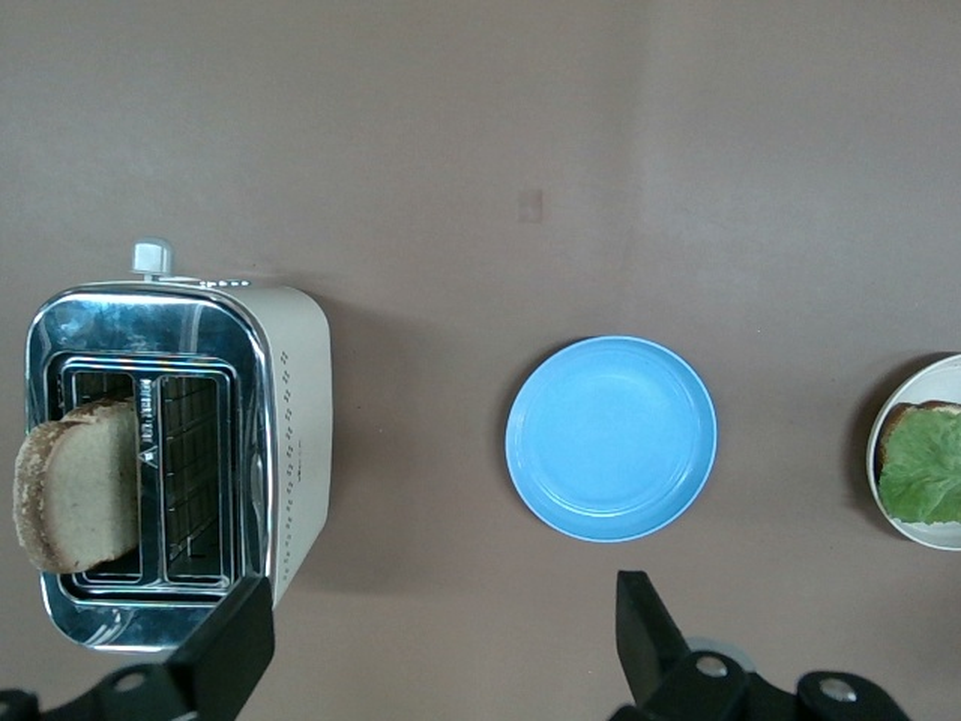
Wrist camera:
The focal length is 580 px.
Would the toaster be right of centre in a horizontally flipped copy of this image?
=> yes
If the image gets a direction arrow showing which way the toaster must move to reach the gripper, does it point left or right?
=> right
